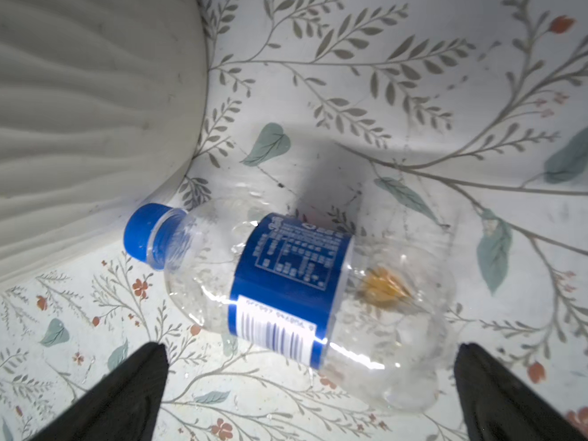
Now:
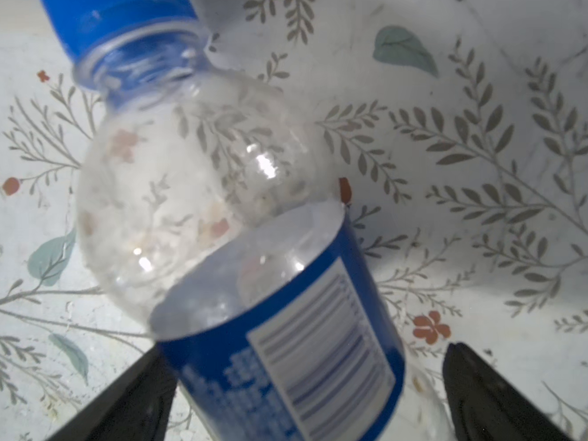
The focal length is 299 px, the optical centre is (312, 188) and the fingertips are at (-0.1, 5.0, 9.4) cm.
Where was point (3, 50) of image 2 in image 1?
[85, 254]
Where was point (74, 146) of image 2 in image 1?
[121, 294]
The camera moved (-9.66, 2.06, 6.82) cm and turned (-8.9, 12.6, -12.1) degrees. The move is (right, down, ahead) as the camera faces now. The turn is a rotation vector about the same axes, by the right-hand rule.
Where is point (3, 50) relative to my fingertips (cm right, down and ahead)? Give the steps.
In image 1: (85, 254)
Lens distortion: small, but non-square pixels can throw off triangulation
Depth by eye ≈ 10.7 cm
Right of the camera ≈ -11.1 cm
Down from the camera ≈ -4.7 cm
Offset = (right, down, depth) - fingertips = (-11.1, -4.7, 10.7) - (-0.1, 5.0, 9.4) = (-11.0, -9.7, 1.3) cm
Between the fingers? no
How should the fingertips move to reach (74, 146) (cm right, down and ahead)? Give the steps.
In image 1: (121, 294)
Lens distortion: small
With the camera's turn undone = (121, 294) rotated by (8.9, -12.6, 12.1) degrees = (4, 204)
Parallax in x = 4 - 74 = -70 px
Pixels from centre = 4 - 312 = -308 px
Depth = (focal length * move right - pixels from centre * move ahead) / parallax = (299 * (-9.66) - (-308) * 6.82) / (-70) = (-2888.34 - (-2100.56)) / (-70) = -787.78 / (-70) = 11.3 cm
Right of the camera = (x - centre x) * depth / focal length = (74 - 312) * 11.3 / 299 = -9.0 cm
Down from the camera = (y - centre y) * depth / focal length = (146 - 188) * 11.3 / 299 = -1.6 cm
Offset = (right, down, depth) - fingertips = (-9.0, -1.6, 11.3) - (-0.1, 5.0, 9.4) = (-8.9, -6.6, 1.9) cm
Between the fingers? no
